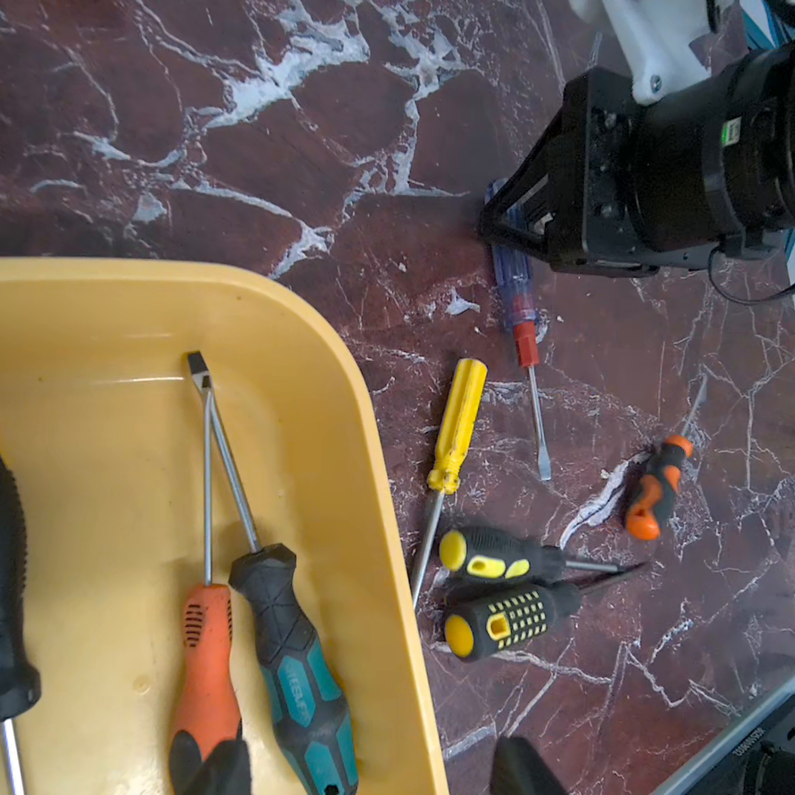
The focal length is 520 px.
**Compute the displacement from the fingertips to the yellow storage box at 112,272 in the end-effector frame. (in centimetres) Reply in plain English.**
It's 7.0 cm left, 6.7 cm up and 8.7 cm forward.

